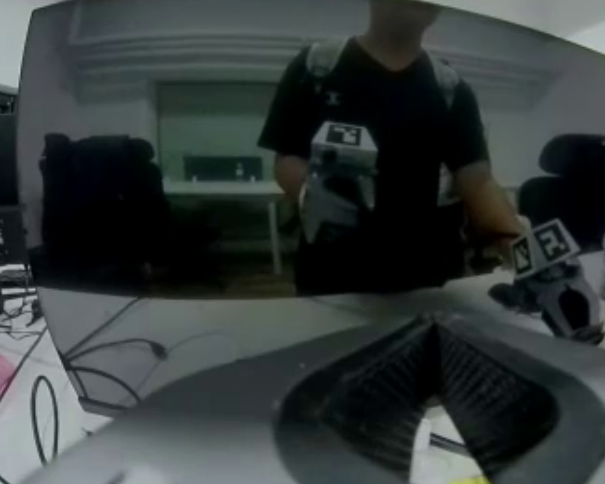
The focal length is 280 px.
What's the range from the camera to the spot at 237,172?
a: 10.9 centimeters b: 20.6 centimeters

b

I need to know which of the spot at 544,140 and the spot at 525,15 is farther from the camera.
a: the spot at 525,15 b: the spot at 544,140

a

Which is nearest the camera out of the spot at 395,13 and the spot at 484,222?
a: the spot at 395,13 b: the spot at 484,222

a

What's the length of the vector from the spot at 484,222 to the spot at 544,140?
a: 30.2 centimeters b: 5.6 centimeters c: 17.2 centimeters d: 9.8 centimeters

d

i need the depth for the spot at 213,177
a: 12.4 centimeters b: 20.8 centimeters

b

Camera distance of the spot at 479,133?
a: 32.7 centimeters b: 18.0 centimeters

b

